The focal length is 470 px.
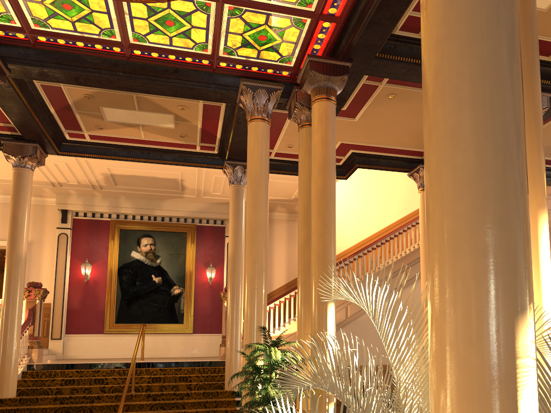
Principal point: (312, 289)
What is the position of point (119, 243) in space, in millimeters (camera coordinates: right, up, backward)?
(-5868, 1395, -14202)

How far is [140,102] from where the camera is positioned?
27.4 ft

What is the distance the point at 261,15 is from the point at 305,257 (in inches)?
132

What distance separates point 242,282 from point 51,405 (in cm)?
431

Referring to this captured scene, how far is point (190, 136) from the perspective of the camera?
32.0 ft

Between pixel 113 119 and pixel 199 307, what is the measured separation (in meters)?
6.85

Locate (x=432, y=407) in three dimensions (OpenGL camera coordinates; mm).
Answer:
(414, -400, -1593)

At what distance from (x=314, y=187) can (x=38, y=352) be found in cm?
738

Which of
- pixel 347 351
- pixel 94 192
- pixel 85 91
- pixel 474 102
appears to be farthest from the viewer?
pixel 94 192

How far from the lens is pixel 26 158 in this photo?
9204 mm

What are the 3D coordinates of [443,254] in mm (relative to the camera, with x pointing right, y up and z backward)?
(438, 120, -1565)

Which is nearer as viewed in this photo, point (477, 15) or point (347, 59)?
point (477, 15)

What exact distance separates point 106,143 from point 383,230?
32.1 feet

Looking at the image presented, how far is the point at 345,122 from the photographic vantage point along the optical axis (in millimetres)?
9194

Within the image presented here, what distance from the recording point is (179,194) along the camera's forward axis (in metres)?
13.8

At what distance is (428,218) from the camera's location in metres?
1.66

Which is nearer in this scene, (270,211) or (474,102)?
(474,102)

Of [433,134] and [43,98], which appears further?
[43,98]

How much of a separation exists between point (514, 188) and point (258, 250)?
5683 millimetres

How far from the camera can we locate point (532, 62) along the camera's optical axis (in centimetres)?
266

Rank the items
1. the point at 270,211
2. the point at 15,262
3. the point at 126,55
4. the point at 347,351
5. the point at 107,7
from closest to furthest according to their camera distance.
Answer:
the point at 107,7
the point at 126,55
the point at 15,262
the point at 347,351
the point at 270,211

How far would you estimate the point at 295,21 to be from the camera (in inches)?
247

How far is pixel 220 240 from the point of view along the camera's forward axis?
1502 cm
